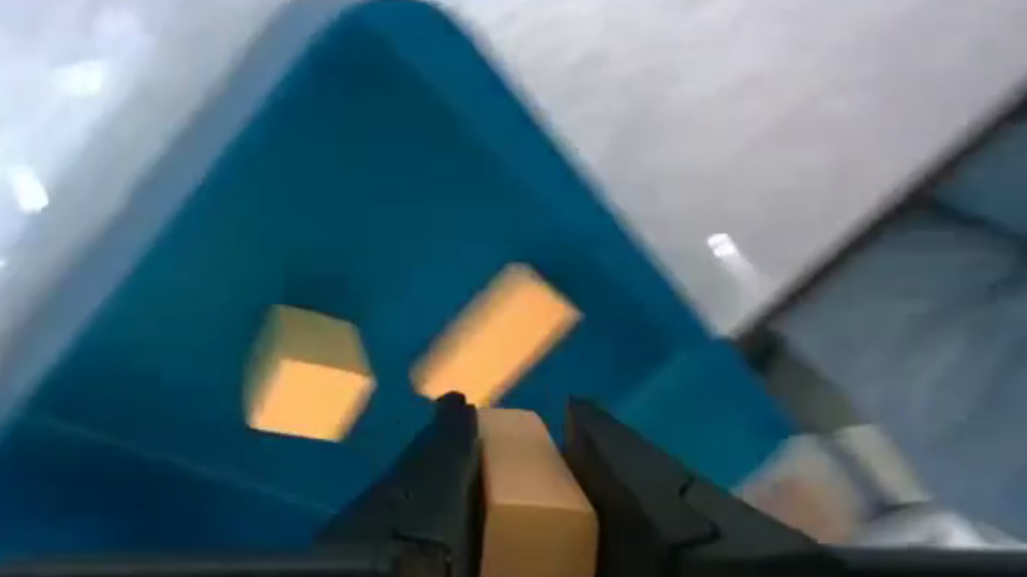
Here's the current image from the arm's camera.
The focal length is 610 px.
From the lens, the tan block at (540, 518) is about 7.3 centimeters away.
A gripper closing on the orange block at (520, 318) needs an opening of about 3.6 centimeters.
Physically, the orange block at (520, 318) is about 6.5 centimeters in length.
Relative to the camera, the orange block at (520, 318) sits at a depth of 23.5 centimeters.
